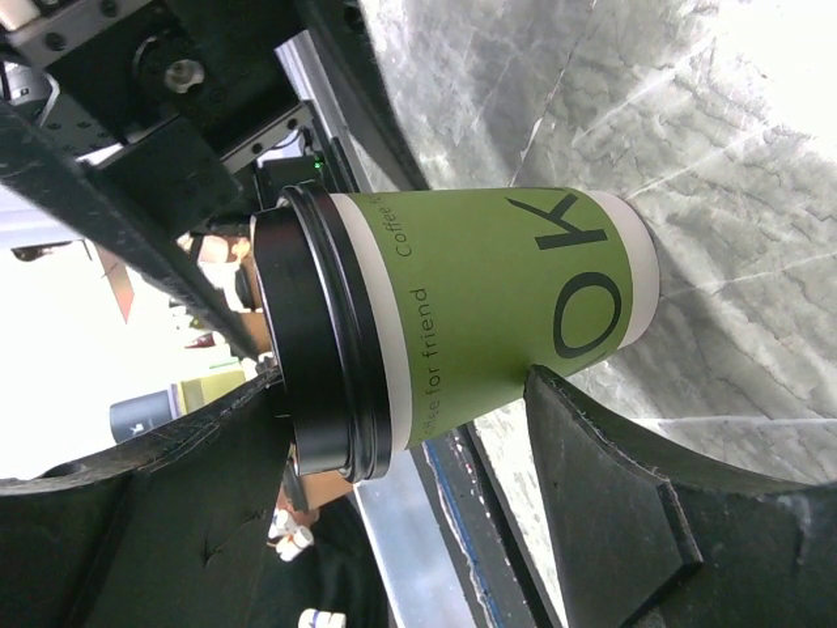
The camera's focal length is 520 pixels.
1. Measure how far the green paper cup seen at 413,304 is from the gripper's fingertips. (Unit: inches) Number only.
1.3
